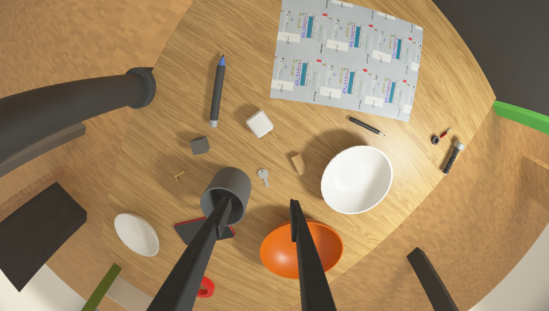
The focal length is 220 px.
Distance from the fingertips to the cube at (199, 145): 29.8 centimeters.
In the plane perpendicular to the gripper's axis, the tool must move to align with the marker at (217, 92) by 10.1 centimeters to the left and 7.1 centimeters up.
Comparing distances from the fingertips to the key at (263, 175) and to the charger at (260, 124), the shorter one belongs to the charger.
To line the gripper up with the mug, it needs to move 7.3 centimeters to the left.
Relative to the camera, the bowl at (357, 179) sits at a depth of 45.1 centimeters.
